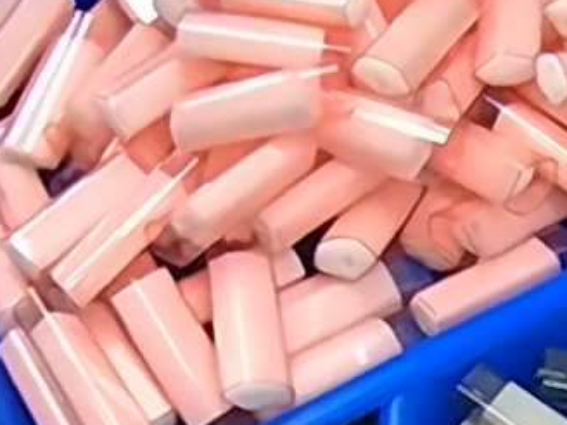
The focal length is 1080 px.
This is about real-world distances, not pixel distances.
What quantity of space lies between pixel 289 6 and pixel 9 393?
159 millimetres

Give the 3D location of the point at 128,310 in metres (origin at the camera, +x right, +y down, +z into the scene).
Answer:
(-0.049, 0.031, 0.342)

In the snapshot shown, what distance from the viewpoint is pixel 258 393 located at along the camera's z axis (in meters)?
0.324

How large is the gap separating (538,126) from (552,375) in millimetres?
94

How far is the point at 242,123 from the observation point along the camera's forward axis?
358 mm

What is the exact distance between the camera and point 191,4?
1.275ft

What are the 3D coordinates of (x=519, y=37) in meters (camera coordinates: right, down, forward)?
(0.082, -0.061, 0.373)

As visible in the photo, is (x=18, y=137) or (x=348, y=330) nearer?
(x=348, y=330)

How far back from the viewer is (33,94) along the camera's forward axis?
403 mm

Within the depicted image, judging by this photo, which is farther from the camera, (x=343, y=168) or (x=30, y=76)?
(x=30, y=76)

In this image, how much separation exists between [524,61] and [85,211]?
15.7 cm

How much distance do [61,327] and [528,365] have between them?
14.7 centimetres

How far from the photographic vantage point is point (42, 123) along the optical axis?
39.6cm

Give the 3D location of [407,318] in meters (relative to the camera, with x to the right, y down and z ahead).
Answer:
(0.042, 0.036, 0.361)

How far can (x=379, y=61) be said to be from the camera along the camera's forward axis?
1.181ft

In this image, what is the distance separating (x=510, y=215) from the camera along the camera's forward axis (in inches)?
14.44

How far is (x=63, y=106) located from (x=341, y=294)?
124mm

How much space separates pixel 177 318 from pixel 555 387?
4.75 inches

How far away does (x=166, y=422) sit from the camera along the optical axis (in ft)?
1.106

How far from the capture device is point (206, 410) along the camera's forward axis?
0.336m

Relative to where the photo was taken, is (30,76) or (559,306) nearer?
(559,306)
